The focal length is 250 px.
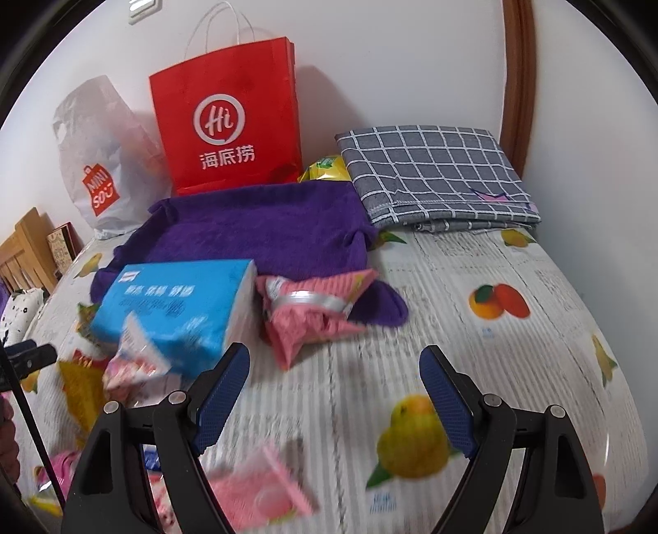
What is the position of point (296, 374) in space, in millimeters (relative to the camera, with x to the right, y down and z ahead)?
(-29, 73, 185)

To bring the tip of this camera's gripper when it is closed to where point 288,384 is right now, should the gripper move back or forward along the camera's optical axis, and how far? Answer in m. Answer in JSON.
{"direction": "forward", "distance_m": 0.049}

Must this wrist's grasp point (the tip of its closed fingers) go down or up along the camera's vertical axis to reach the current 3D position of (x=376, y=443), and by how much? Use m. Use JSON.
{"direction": "down", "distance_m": 0.073}

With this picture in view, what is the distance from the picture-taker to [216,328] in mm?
148

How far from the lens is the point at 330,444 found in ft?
0.471

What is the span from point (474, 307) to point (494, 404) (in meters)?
0.187

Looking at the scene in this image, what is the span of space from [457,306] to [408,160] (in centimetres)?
27.0

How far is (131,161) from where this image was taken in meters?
0.292

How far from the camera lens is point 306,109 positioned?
0.392 meters

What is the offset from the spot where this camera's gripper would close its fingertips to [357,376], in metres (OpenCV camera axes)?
(0.017, 0.037, 0.053)

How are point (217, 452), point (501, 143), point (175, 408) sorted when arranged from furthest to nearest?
point (501, 143) > point (217, 452) > point (175, 408)

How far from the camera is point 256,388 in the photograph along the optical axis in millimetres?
175

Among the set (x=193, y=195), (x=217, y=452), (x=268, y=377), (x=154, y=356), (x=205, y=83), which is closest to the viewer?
(x=154, y=356)

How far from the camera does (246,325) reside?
18.3 centimetres

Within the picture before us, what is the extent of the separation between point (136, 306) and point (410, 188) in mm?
359

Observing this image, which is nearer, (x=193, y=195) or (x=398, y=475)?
(x=398, y=475)

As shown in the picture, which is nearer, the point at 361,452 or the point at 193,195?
the point at 361,452

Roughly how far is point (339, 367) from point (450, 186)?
327mm

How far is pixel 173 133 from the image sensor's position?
0.965 ft

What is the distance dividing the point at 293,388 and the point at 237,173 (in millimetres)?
337

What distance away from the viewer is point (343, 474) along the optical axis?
0.127 metres

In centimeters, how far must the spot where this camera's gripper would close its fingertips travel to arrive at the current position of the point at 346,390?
6.4

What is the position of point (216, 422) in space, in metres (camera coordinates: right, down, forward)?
(-0.040, 0.048, 0.069)

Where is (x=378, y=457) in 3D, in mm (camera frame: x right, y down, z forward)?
(29, 117, 135)

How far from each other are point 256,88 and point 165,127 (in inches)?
6.37

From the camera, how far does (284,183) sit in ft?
1.256

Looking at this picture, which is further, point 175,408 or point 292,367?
point 292,367
